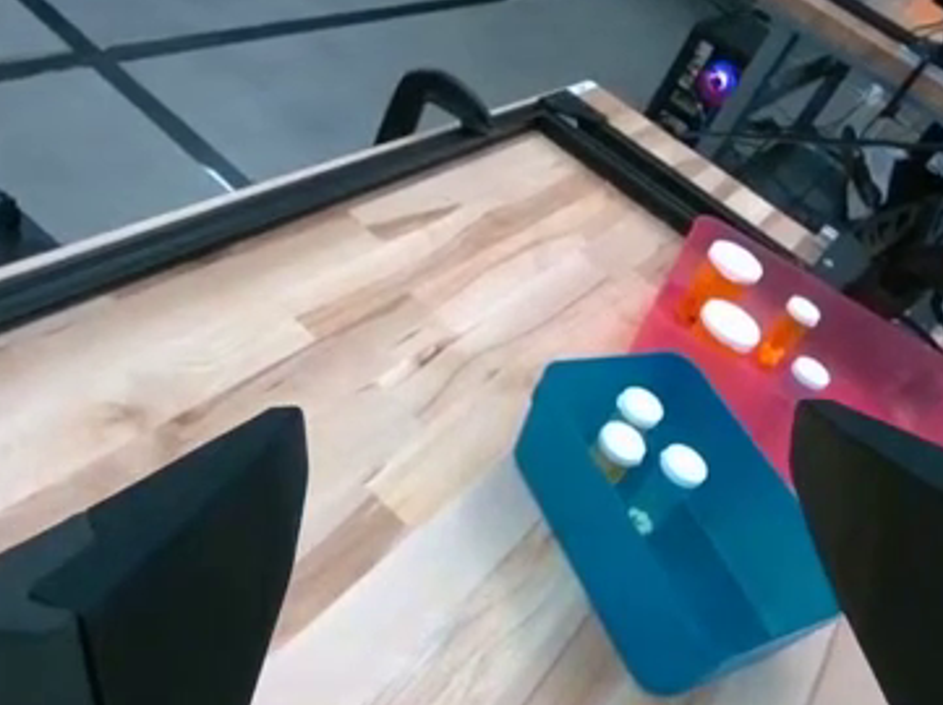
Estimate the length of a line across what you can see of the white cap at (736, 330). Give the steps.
Actual size ≈ 4.7 cm
Opposite edges: (703, 305), (755, 344)
Apparent size = √((755 − 703)² + (344 − 305)²) = 65 px
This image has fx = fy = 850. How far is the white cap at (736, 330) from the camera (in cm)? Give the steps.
Distance = focal length × actual size ÷ apparent size = 850 × 4.7 ÷ 65 = 61.5 cm
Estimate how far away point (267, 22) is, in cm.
269.4
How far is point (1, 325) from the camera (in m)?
0.46
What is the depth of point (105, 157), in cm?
192.7
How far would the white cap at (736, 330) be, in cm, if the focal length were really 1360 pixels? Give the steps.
Distance = focal length × actual size ÷ apparent size = 1360 × 4.7 ÷ 65 = 98.3 cm
